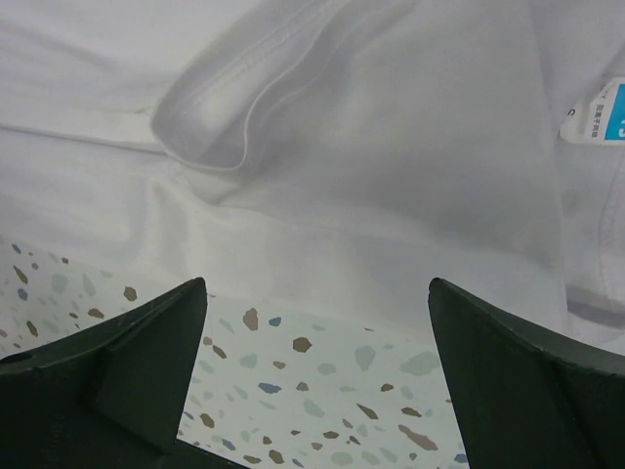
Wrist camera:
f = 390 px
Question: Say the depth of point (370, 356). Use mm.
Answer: 247 mm.

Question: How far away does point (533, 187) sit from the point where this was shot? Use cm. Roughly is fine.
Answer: 17 cm.

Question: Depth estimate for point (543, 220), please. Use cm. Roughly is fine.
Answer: 17 cm.

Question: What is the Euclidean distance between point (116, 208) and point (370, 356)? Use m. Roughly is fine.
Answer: 0.20 m.

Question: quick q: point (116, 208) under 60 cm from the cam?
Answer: Yes.

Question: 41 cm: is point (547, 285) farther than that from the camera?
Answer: No.

